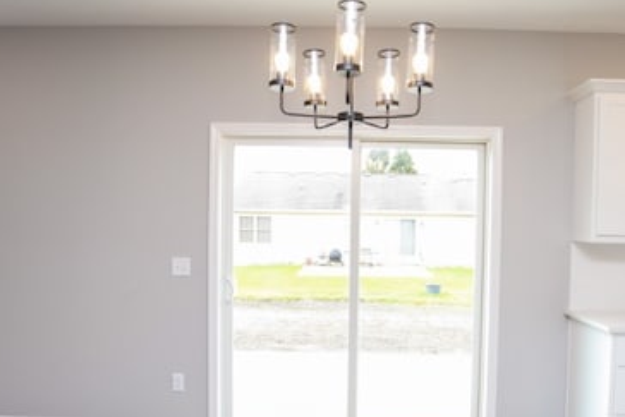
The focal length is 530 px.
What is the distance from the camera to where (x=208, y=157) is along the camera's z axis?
357 centimetres

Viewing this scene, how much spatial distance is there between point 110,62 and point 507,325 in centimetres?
314

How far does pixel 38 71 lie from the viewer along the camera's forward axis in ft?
12.2

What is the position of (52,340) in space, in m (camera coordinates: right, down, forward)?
(-1.73, 0.90, 3.65)

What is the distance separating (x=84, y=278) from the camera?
364 cm

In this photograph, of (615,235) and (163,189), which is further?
(163,189)

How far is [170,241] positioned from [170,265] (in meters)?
0.16

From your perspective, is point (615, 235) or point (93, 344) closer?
point (615, 235)

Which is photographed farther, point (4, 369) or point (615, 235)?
point (4, 369)

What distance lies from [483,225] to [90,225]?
264 cm

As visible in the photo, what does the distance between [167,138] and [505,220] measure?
2.29 m

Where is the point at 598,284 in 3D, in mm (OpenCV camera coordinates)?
(1896, 501, 3307)

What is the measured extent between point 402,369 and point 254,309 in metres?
1.11

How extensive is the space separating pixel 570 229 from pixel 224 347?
247 centimetres

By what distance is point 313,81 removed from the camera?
2002mm

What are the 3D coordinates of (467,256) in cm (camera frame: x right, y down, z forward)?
(107, 33, 352)

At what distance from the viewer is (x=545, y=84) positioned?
340cm

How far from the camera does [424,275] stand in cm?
353

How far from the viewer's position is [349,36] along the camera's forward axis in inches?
69.2

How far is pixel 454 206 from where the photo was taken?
3.53 m

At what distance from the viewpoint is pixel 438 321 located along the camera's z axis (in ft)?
11.6
